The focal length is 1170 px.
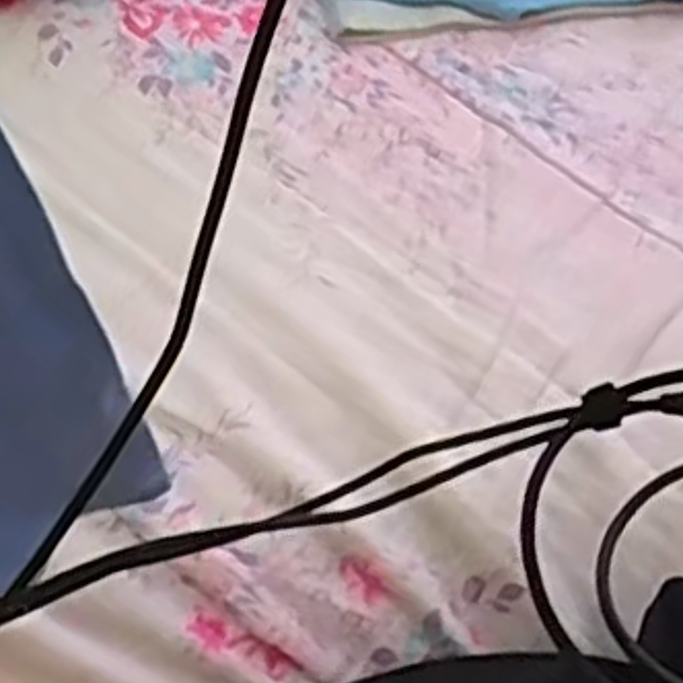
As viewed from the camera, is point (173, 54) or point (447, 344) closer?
point (447, 344)

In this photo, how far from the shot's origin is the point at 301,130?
2.103 ft

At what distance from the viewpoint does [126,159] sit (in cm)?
62.5

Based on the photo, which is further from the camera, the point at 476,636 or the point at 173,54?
the point at 173,54

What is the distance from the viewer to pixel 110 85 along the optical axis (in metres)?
0.649

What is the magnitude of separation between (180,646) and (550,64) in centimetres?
37.7

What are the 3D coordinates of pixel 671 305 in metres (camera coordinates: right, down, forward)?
(0.169, -0.019, 0.607)

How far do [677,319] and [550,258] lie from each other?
70 millimetres

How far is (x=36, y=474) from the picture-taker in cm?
45.6

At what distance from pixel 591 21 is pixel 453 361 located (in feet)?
0.791

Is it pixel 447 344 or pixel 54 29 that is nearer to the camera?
pixel 447 344

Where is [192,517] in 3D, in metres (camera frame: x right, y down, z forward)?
(-0.069, 0.080, 0.551)

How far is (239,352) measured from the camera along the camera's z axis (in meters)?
0.581

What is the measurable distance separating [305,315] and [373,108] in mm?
136

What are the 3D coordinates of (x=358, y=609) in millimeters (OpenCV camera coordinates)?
(7, 120, 552)

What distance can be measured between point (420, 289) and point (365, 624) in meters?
0.164

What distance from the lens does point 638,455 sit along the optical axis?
1.881ft

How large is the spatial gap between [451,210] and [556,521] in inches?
6.59

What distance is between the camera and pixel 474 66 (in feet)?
2.190

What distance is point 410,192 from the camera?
62.6cm

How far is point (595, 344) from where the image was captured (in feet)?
1.951
